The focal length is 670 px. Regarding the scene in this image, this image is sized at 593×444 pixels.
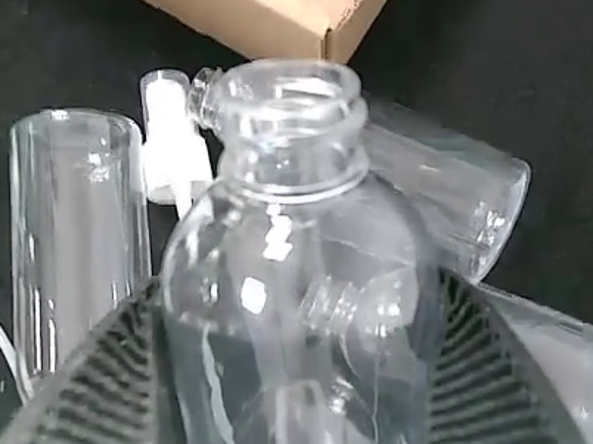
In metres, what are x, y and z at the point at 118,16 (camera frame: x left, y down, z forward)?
(0.066, -0.076, 0.249)

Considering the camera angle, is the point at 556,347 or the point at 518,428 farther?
the point at 556,347

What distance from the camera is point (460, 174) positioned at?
0.649 feet

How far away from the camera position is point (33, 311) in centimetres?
20.7

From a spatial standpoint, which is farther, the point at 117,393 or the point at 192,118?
the point at 192,118

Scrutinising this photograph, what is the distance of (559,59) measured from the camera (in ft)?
0.78

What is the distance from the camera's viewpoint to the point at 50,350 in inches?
8.04

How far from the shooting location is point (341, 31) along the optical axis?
199mm

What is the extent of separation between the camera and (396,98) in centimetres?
23.8

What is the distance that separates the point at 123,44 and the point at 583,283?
18.3 cm

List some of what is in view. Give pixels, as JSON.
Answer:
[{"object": "clear bottle", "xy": [289, 222]}]

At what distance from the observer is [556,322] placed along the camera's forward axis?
0.642 feet

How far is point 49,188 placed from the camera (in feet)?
0.70

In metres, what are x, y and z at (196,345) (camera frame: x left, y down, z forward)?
(0.016, 0.020, 0.112)

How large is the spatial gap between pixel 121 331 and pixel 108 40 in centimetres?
16.4

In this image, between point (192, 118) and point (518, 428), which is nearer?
point (518, 428)

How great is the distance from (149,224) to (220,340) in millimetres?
126

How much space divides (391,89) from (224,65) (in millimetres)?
61
